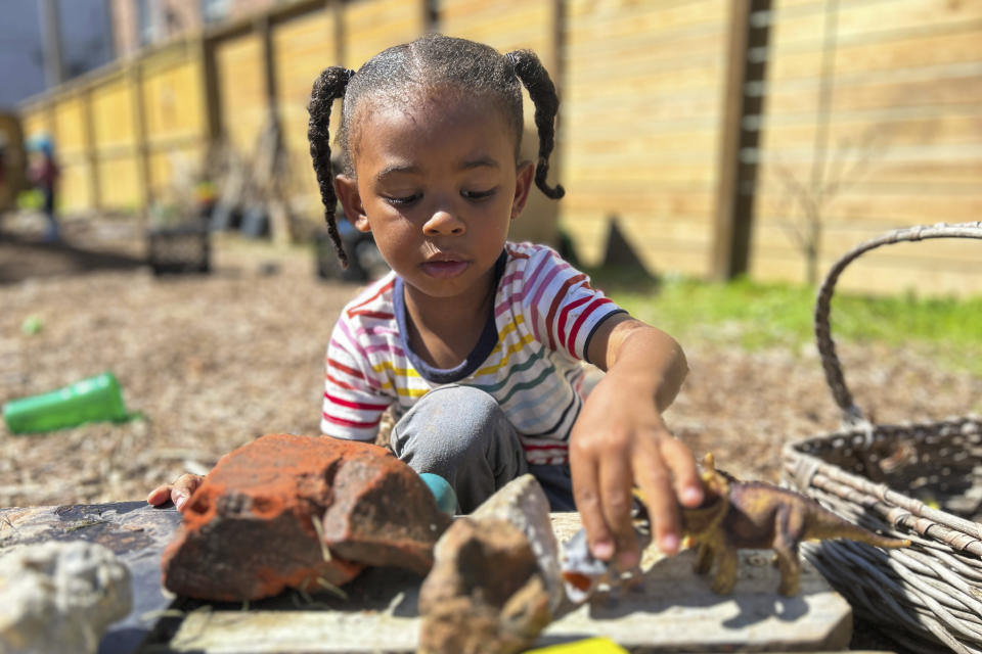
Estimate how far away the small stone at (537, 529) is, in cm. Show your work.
Edges: (474, 509), (559, 607)
True span ~ 7.0 cm
Span in pixels = sqrt((559 - 474)**2 + (607 - 509)**2) = 130 px
Focal length ~ 910 px
Distance from the camera = focal length * true span / span in pixels = 910 * 7.0 / 130 = 49.0 cm
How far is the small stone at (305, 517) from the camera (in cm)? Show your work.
Edges: (161, 562), (452, 519)
True span ~ 16.0 cm
Span in pixels = sqrt((452 - 161)**2 + (562 - 519)**2) = 294 px
Distance from the camera = focal length * true span / span in pixels = 910 * 16.0 / 294 = 49.5 cm
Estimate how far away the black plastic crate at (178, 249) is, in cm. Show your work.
Edges: (146, 249), (210, 249)
True span ~ 19.6 cm
Span in pixels = 210 - 146 = 64 px
Distance from the camera = focal length * true span / span in pixels = 910 * 19.6 / 64 = 278.7 cm
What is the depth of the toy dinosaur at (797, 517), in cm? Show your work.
Edges: (703, 458), (908, 547)
True span ~ 11.9 cm
Span in pixels = sqrt((908 - 703)**2 + (547 - 458)**2) = 223 px
Distance from the camera = focal length * true span / span in pixels = 910 * 11.9 / 223 = 48.6 cm
